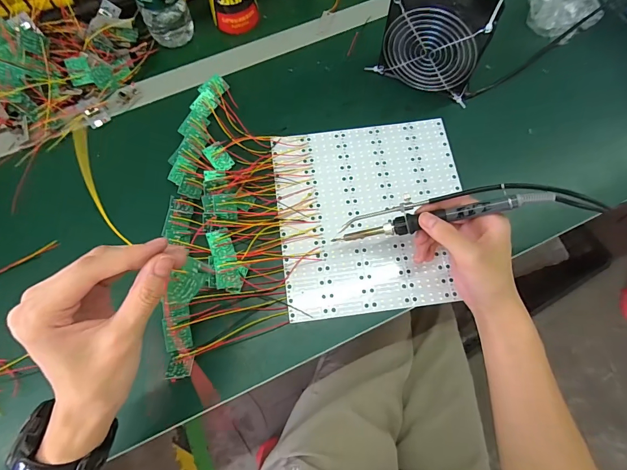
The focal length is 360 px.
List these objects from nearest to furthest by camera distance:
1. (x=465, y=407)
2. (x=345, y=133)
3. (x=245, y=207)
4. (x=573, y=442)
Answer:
(x=573, y=442), (x=245, y=207), (x=345, y=133), (x=465, y=407)

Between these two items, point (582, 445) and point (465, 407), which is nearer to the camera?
point (582, 445)

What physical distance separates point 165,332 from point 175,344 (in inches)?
0.64

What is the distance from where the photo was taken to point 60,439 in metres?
0.239

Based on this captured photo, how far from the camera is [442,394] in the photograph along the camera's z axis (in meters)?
0.531

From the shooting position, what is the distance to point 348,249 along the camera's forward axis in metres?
0.417

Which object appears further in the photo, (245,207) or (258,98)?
(258,98)

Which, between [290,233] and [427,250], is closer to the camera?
[427,250]

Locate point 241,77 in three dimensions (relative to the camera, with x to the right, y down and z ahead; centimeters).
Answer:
(-10.0, -22.0, 49.6)

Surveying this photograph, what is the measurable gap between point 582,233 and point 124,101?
4.134 feet

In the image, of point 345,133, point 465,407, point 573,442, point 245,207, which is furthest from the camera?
point 465,407

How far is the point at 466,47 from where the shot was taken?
41.1cm

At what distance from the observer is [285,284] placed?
40.4cm

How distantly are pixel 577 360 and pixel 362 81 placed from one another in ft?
3.589

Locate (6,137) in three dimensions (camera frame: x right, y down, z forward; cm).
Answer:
(-40.3, -12.8, 46.8)

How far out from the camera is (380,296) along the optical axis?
39.8 centimetres

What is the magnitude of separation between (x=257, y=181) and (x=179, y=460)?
92.3 cm

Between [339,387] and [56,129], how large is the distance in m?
0.523

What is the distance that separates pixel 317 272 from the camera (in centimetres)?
41.0

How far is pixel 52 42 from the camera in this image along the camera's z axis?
1.582 feet

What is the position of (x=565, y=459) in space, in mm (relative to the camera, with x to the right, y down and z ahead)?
(220, 195, 310)

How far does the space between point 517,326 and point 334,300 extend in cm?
18.2

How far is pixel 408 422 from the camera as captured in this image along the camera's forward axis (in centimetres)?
51.3
